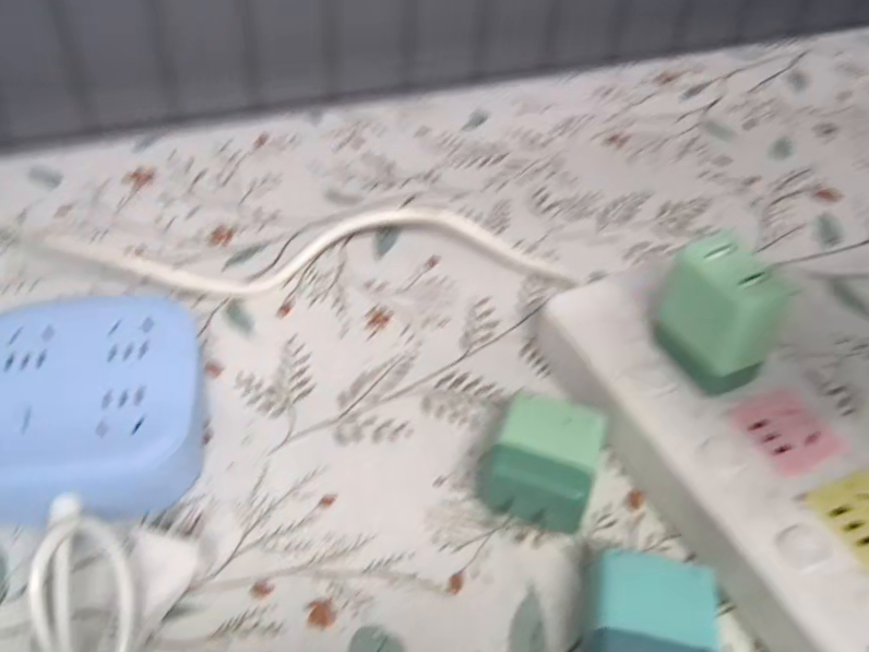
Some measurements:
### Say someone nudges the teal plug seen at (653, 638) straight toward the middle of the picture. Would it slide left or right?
Left

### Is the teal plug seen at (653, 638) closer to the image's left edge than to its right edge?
No

